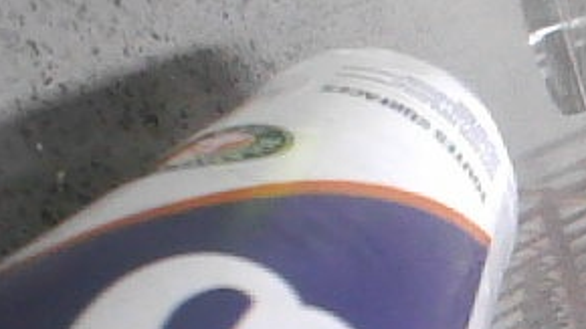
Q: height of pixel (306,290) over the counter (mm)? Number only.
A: 79
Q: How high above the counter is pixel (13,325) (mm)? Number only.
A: 62
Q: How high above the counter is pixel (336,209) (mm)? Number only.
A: 76
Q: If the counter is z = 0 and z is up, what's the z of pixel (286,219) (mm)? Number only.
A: 74
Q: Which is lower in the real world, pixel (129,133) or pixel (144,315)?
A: pixel (129,133)
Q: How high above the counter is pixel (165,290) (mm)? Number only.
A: 70
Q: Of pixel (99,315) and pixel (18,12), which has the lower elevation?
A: pixel (18,12)
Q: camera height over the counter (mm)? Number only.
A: 129
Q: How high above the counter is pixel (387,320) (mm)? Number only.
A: 84
